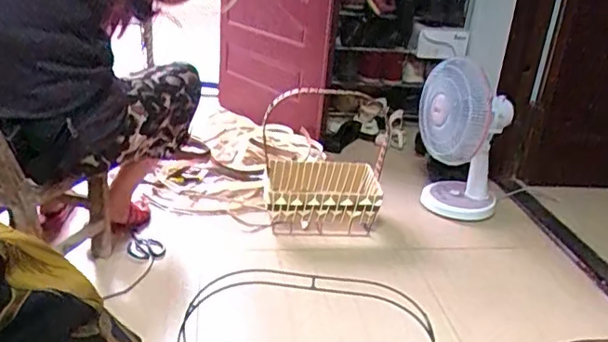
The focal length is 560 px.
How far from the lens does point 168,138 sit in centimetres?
153.7

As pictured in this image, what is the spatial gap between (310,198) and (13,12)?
907 mm

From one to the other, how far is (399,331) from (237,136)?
1.129 metres

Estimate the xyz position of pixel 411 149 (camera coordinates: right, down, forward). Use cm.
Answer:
(44.1, -9.0, 231.8)

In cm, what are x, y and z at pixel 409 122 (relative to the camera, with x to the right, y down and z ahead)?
(43.3, -20.0, 231.5)

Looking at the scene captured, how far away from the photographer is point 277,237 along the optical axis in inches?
66.18

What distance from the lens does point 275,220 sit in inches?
65.68

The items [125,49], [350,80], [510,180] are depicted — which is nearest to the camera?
[125,49]

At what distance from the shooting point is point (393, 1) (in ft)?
7.356

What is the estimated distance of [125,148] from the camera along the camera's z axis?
1.315 metres

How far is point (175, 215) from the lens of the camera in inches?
69.99

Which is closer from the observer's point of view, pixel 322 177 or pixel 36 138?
pixel 36 138

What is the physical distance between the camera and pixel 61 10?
3.551ft

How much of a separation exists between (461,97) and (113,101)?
96.6 centimetres

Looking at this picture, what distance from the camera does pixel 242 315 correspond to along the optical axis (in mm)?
1500

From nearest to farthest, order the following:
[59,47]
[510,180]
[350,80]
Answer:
[59,47]
[510,180]
[350,80]

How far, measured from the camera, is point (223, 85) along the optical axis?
2.606m

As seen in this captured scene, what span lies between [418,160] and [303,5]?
2.489 ft

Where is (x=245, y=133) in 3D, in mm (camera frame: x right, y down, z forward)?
(-226, -146, 2197)

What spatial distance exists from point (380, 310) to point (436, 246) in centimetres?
44.2

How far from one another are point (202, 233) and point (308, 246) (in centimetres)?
33.1

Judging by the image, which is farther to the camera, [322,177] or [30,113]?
[322,177]

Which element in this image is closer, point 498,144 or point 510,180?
point 498,144
